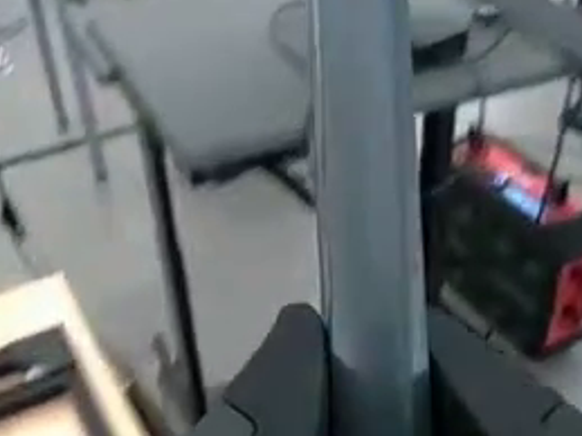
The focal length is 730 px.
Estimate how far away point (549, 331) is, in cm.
168.3
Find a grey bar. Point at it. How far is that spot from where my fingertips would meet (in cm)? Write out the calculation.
Where the fingertips would meet: pixel (371, 341), depth ≈ 10.9 cm
Grey bar: pixel (367, 196), depth ≈ 8.7 cm
Ahead = object depth - fingertip depth = 8.7 - 10.9 = -2.2 cm
Right of the fingertips ≈ -0.3 cm
Down from the fingertips ≈ -2.1 cm
Straight-line distance = √(ahead² + right² + down²) = √((-2.2)² + (-0.3)² + (-2.1)²) = 3.1 cm
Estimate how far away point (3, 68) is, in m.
3.49
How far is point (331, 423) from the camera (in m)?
0.08
